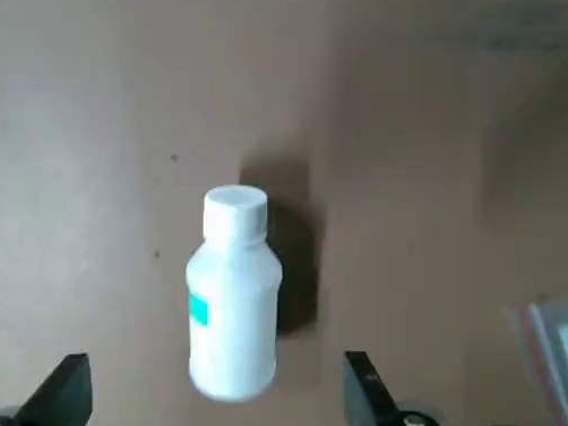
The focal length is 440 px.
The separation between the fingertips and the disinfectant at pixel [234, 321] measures 4.5 centimetres.
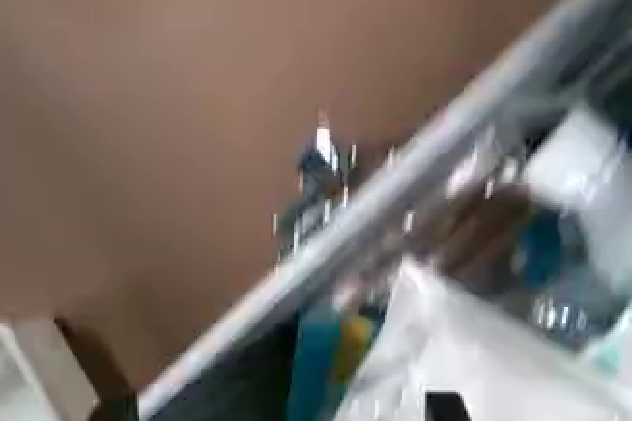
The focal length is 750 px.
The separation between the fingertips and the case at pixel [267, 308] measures 5.9 centimetres.
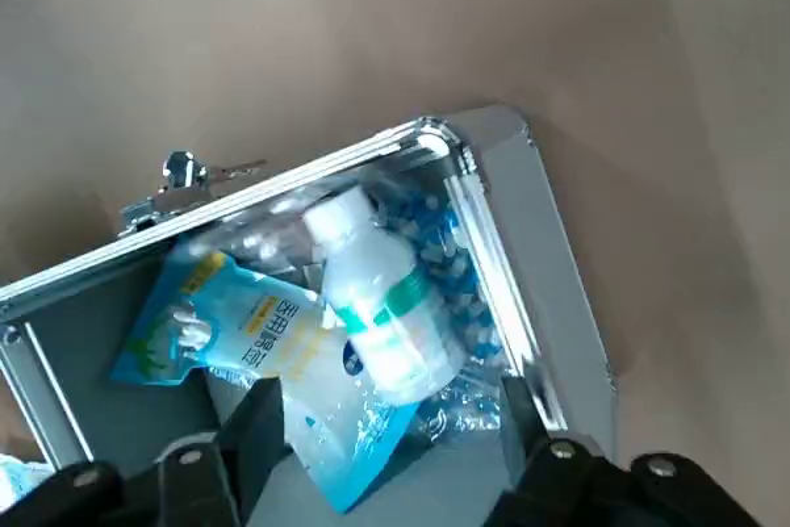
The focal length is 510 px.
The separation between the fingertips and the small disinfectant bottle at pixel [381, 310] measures 6.1 centimetres.
